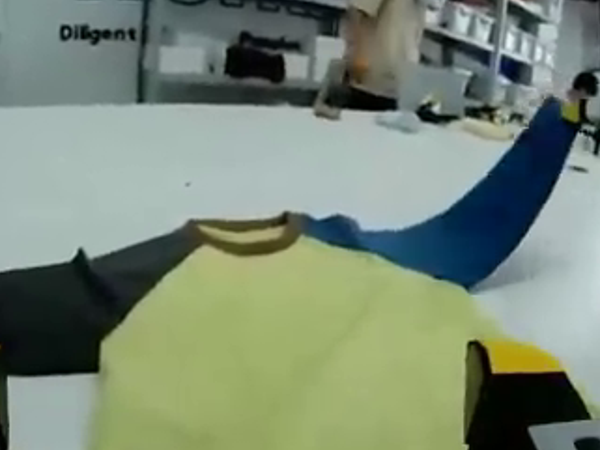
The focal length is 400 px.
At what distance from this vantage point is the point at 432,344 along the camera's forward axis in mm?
313

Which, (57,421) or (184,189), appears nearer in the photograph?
(57,421)

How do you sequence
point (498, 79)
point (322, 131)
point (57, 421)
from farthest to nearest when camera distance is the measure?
1. point (498, 79)
2. point (322, 131)
3. point (57, 421)

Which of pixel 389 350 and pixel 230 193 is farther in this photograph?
pixel 230 193

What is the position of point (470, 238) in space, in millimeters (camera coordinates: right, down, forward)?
(207, 20, 451)

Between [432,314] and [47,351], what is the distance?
32.4 centimetres

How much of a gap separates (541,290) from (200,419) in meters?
0.41

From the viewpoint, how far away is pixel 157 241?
388 millimetres

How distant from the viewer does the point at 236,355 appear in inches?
10.85

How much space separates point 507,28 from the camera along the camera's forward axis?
3143 millimetres

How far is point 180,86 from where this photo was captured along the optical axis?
7.789ft

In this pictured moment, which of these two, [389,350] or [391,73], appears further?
[391,73]

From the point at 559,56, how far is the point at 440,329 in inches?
211.82

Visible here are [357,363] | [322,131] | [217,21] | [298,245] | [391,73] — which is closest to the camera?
[357,363]

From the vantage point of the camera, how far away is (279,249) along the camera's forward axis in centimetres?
41.6

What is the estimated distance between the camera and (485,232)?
17.43 inches

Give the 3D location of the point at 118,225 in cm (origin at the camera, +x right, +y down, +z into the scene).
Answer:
(-20.3, 0.3, 41.5)

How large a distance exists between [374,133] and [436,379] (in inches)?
33.37

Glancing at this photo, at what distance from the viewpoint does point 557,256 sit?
50.9cm

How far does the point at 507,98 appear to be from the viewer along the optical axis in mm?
3436

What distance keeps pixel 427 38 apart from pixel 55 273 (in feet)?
12.75

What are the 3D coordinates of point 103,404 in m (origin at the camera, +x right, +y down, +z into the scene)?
(-0.115, 0.116, 0.207)

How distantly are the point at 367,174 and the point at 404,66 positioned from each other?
968 millimetres
